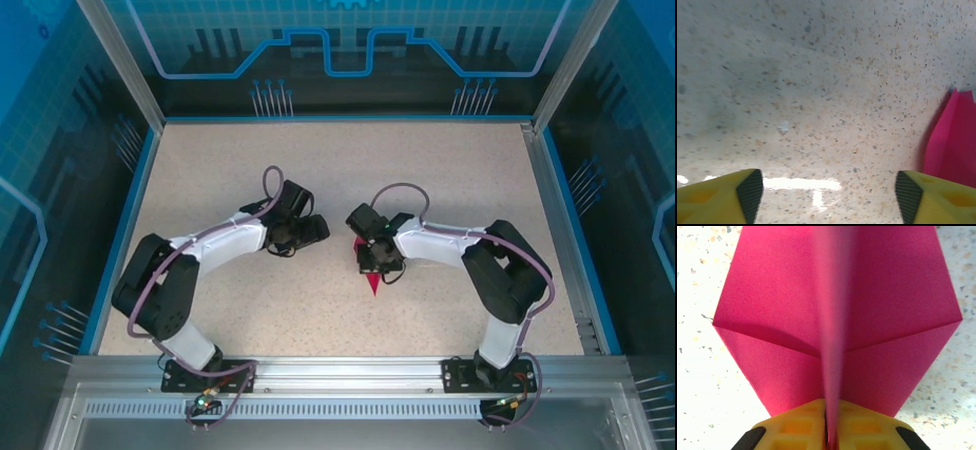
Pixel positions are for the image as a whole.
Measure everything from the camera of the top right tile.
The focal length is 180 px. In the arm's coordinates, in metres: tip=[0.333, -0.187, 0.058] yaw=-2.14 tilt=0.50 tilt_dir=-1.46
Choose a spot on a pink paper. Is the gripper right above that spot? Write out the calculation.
Pink paper: at (955, 135)
Spot straight below the gripper: (804, 147)
Offset right in the image: about 0.146 m
Offset up in the image: about -0.004 m
Image right, in the arm's axes = (cos(yaw), sin(yaw)) = (cos(-2.14), sin(-2.14)) = (-0.539, -0.842)
Image up, in the arm's axes = (-sin(yaw), cos(yaw)) = (0.842, -0.539)
Move = offset right * image right + offset up * image up = 0.146 * (-0.539, -0.842) + (-0.004) * (0.842, -0.539) = (-0.082, -0.121) m
Goal = tip + move = (0.333, -0.187) + (-0.082, -0.121) = (0.251, -0.308) m
Length of the move = sqrt((-0.082)^2 + (-0.121)^2) = 0.146 m
Lined up (within 0.02 m)? 0.146 >= 0.02, so no
